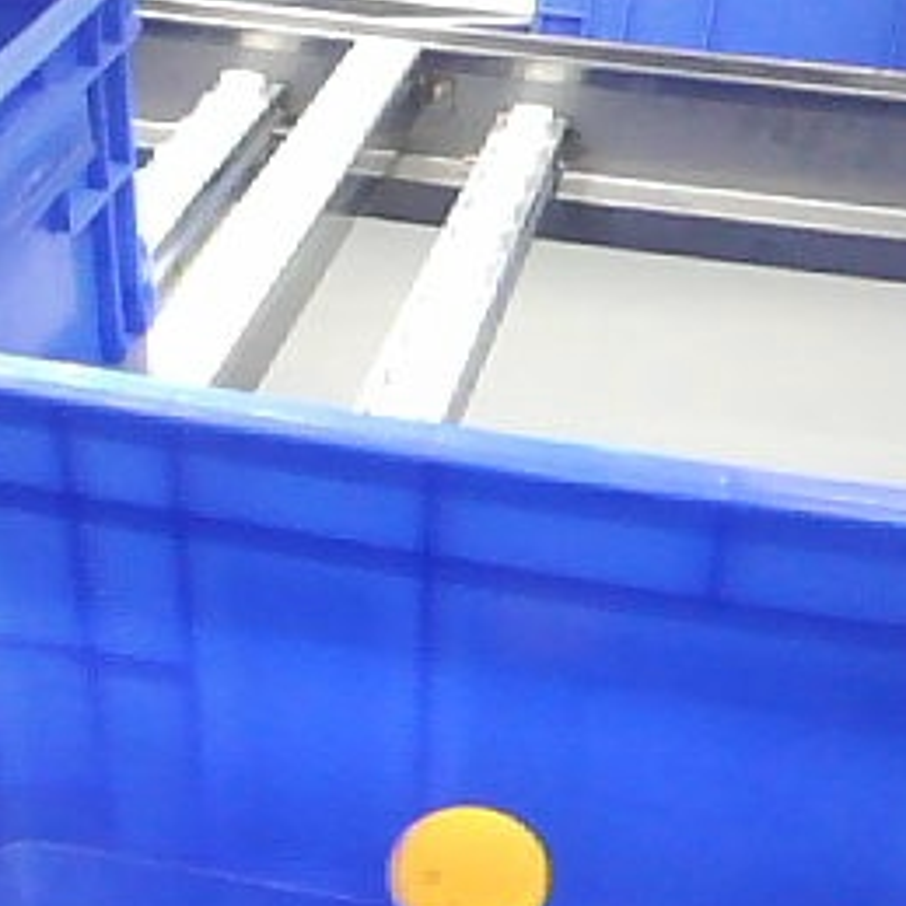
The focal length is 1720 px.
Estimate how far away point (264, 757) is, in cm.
47.2
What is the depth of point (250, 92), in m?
1.036
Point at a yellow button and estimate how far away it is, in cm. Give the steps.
Position in the image: (466, 876)
Edges: (390, 876), (550, 876)
Apparent size = 550 - 390 = 160 px
Physical size ≈ 3.8 cm
Distance = focal length × physical size / apparent size = 1720 × 3.8 / 160 = 40.9 cm
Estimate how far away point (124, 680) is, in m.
0.466
